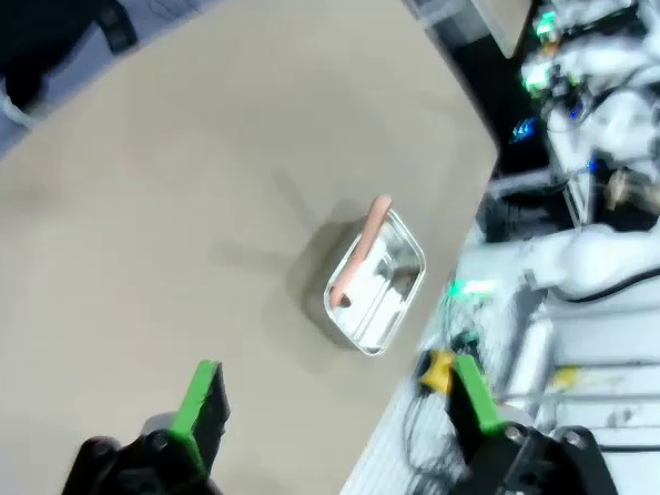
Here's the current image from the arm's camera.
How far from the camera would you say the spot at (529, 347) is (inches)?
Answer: 46.9 inches.
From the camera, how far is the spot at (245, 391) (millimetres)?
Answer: Looks like 437 millimetres.
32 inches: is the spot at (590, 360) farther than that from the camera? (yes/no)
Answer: yes
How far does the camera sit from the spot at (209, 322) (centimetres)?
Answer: It's 42.2 centimetres away.
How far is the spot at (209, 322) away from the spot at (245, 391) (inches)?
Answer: About 3.6 inches apart.
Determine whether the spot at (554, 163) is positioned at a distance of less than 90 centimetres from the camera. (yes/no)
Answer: no
